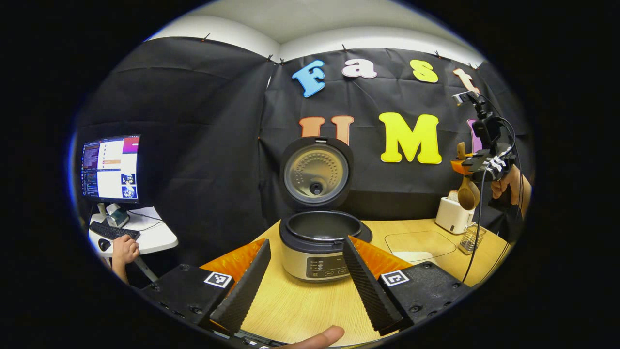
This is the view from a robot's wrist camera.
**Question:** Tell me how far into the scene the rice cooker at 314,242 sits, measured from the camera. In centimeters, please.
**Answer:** 27.7 cm

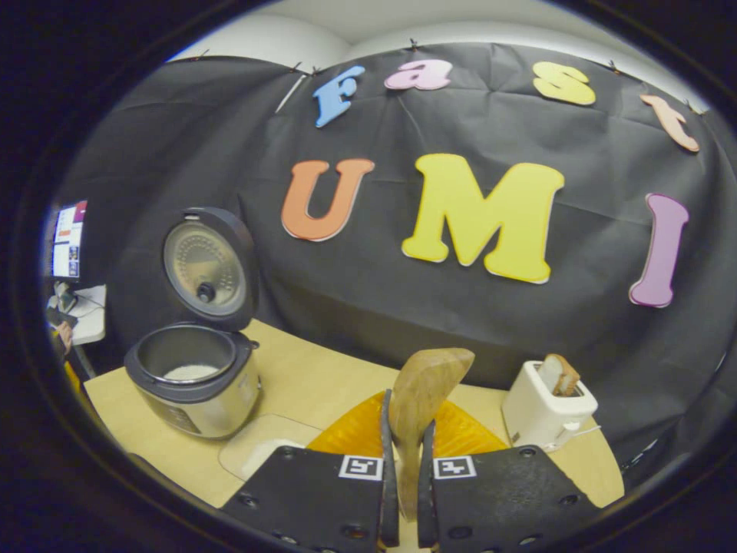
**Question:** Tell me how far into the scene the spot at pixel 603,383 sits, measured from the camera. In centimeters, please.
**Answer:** 38.7 cm

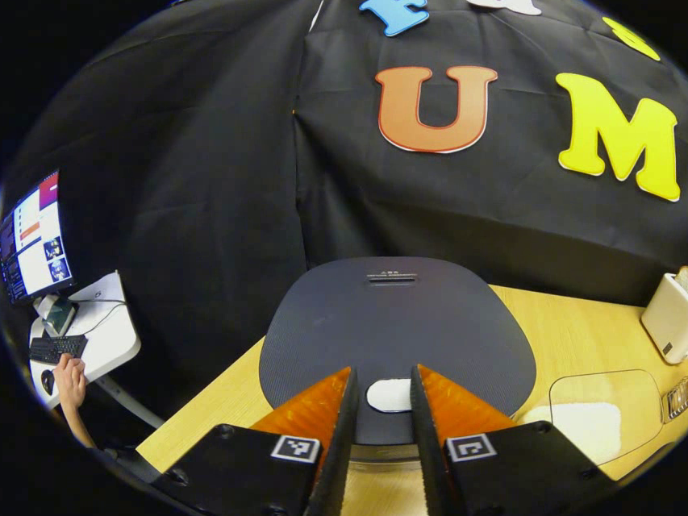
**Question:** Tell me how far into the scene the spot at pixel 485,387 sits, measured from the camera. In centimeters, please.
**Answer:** 11.9 cm

